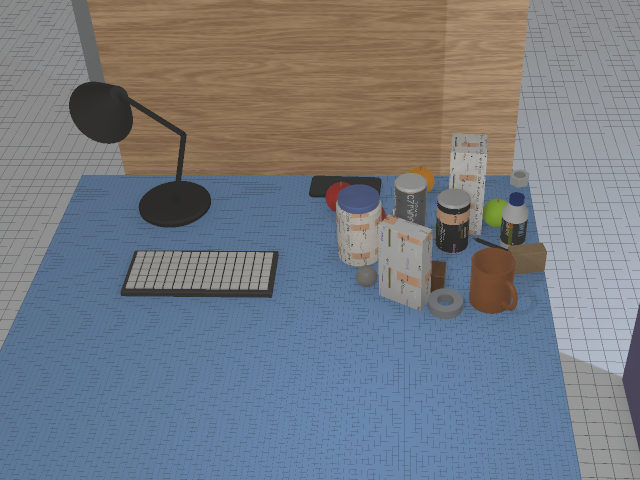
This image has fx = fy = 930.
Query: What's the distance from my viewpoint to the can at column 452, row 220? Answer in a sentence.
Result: The can at column 452, row 220 is at a depth of 1.83 m.
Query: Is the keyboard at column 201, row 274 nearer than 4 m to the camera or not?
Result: yes
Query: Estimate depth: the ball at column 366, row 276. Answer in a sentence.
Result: The estimated depth of the ball at column 366, row 276 from the camera is 1.80 m.
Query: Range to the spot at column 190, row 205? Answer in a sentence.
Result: Judging by eye, the spot at column 190, row 205 is 2.03 m from the camera.
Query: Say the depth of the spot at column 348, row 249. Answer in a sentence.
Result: The depth of the spot at column 348, row 249 is 1.85 m.
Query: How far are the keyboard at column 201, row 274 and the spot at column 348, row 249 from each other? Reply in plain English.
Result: Straight-line distance, the keyboard at column 201, row 274 to the spot at column 348, row 249: 0.30 m.
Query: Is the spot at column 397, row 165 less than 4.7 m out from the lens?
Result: yes
